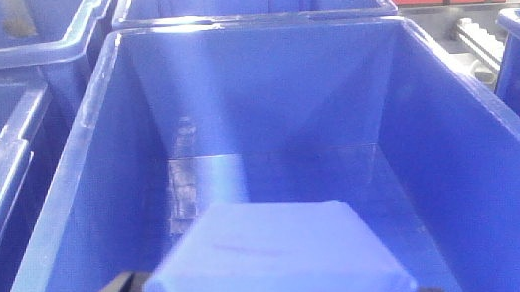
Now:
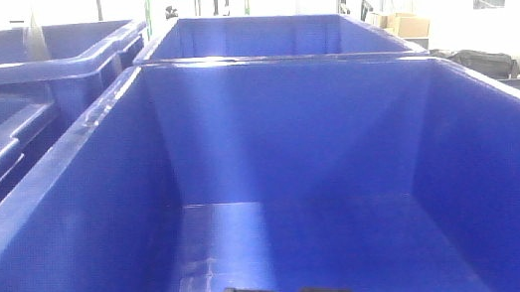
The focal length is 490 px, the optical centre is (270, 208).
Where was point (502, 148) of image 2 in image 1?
[450, 124]
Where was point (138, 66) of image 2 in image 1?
[118, 31]
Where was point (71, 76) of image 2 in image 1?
[60, 60]
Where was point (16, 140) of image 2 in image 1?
[25, 142]
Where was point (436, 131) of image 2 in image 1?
[400, 91]
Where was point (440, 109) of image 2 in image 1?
[404, 72]
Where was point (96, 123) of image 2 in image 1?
[94, 123]
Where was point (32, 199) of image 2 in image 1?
[59, 220]
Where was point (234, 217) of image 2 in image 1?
[216, 170]
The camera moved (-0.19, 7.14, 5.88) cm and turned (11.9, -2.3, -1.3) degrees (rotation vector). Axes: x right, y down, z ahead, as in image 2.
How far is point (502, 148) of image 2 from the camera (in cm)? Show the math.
Same point in image 1: (450, 124)
Lens distortion: small
Corrected for the turn = (450, 124) rotated by (-11.9, 2.3, 1.3) degrees = (471, 230)
Disparity in y = 230 - 148 = 82 px
Pixels from centre = 230 - 208 = 22 px
Depth = (focal length * move down - pixels from centre * move ahead) / disparity = (490 * 7.14 - 22 * 5.88) / 82 = (3498.6 - 129.36) / 82 = 3369.24 / 82 = 41.1 cm
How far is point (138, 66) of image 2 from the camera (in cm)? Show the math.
Same point in image 1: (118, 31)
Lens distortion: small
Corrected for the turn = (118, 31) rotated by (-11.9, 2.3, 1.3) degrees = (149, 138)
Disparity in y = 138 - 66 = 72 px
Pixels from centre = 138 - 208 = -70 px
Depth = (focal length * move down - pixels from centre * move ahead) / disparity = (490 * 7.14 - (-70) * 5.88) / 72 = (3498.6 - (-411.6)) / 72 = 3910.2 / 72 = 54.3 cm
